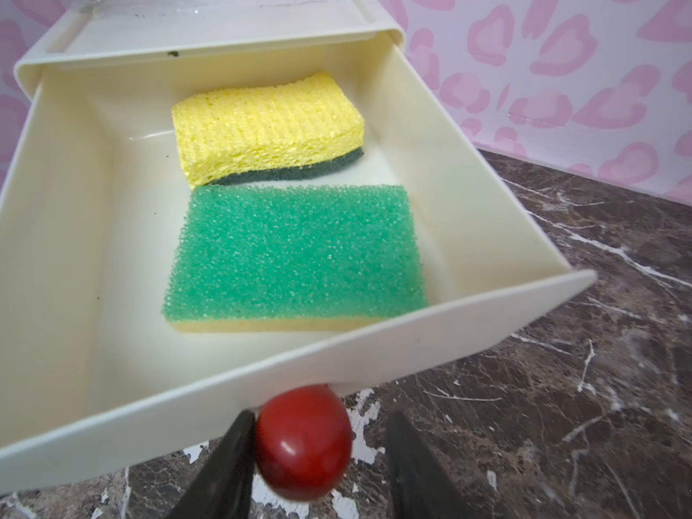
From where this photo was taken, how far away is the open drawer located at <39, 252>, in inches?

4.2 in

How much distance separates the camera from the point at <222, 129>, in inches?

6.7 in

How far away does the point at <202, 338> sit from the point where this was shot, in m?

0.135 m

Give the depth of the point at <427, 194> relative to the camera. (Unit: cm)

17.1 cm

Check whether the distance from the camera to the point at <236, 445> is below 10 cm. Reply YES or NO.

YES

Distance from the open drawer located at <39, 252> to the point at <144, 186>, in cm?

7.8 cm

